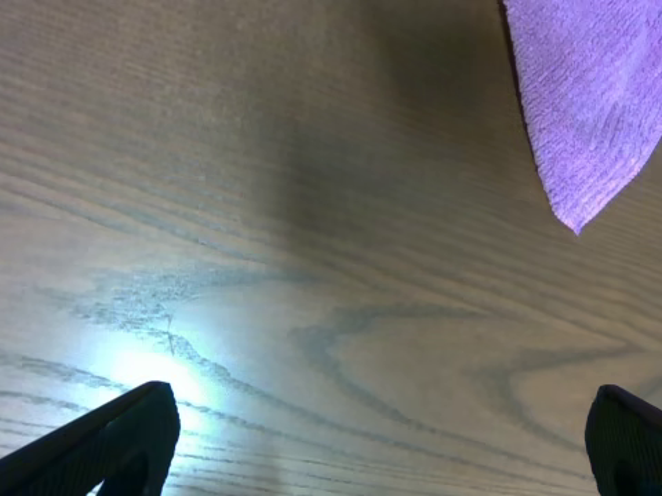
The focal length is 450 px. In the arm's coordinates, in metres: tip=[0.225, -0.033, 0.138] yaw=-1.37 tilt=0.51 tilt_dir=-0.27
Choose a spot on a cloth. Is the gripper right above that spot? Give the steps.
Cloth: at (613, 54)
Going straight down, the gripper lands at: (306, 308)
Gap right in the picture ≈ 0.186 m
Gap up in the picture ≈ 0.155 m
Picture right, in the arm's axes = (cos(yaw), sin(yaw)) = (cos(-1.37), sin(-1.37)) = (0.199, -0.980)
Picture up, in the arm's axes = (-sin(yaw), cos(yaw)) = (0.980, 0.199)
Move = gap right · picture right + gap up · picture up = 0.186 · (0.199, -0.980) + 0.155 · (0.980, 0.199) = (0.189, -0.151) m
New position = tip + move = (0.225, -0.033) + (0.189, -0.151) = (0.414, -0.184) m
Distance to move = √(0.189² + (-0.151)²) = 0.242 m
Lined up (within 0.02 m)? 0.242 ≥ 0.02, so no
